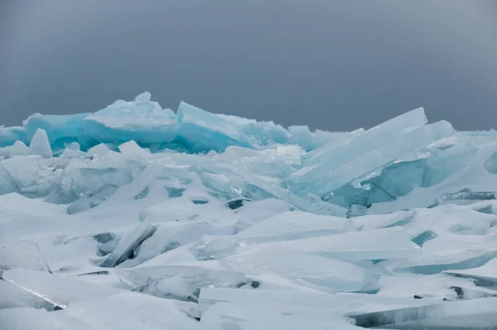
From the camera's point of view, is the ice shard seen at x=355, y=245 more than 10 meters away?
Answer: no
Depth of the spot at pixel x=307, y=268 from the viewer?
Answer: It's 444.7 centimeters away.
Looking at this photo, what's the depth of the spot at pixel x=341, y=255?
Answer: It's roughly 464.8 centimeters from the lens.
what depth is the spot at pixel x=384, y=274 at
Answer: I'd estimate 465.3 centimeters.
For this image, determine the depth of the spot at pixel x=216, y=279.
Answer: I'd say 435.0 centimeters.
